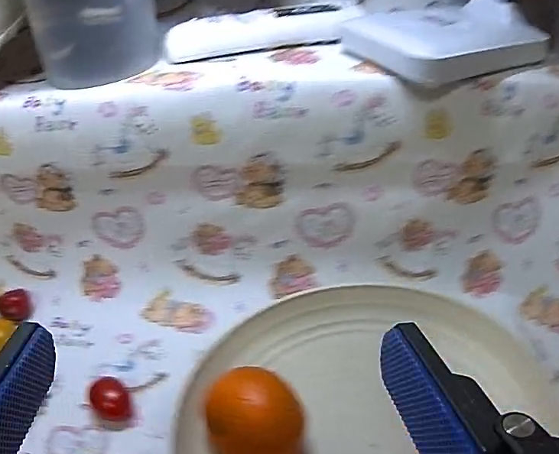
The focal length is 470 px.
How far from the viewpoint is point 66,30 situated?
0.235 metres

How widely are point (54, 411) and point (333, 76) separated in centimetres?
24.6

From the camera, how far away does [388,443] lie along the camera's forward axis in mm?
215

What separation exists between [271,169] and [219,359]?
0.111m

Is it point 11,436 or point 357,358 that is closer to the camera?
point 11,436

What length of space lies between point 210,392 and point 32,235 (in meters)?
0.183

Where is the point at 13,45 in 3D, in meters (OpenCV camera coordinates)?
(-0.183, -0.126, 0.271)

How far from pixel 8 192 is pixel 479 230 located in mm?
315

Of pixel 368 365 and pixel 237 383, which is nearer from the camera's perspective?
pixel 237 383

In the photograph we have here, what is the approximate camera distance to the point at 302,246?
29.9 cm

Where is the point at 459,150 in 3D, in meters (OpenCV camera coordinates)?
(0.108, -0.044, 0.263)

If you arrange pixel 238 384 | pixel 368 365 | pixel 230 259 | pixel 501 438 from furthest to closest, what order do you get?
pixel 230 259 → pixel 368 365 → pixel 238 384 → pixel 501 438

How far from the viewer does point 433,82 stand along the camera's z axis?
230 mm

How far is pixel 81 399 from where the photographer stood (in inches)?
9.53

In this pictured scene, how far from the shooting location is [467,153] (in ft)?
0.867

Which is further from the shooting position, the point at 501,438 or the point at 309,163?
the point at 309,163

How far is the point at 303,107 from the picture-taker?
24.8cm

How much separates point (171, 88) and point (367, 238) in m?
0.151

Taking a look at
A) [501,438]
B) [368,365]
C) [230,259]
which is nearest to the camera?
[501,438]

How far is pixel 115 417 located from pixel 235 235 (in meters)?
0.133

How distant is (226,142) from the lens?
0.258 meters

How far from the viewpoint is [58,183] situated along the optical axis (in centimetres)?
27.1

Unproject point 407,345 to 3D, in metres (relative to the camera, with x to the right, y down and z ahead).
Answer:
(0.030, 0.028, 0.104)
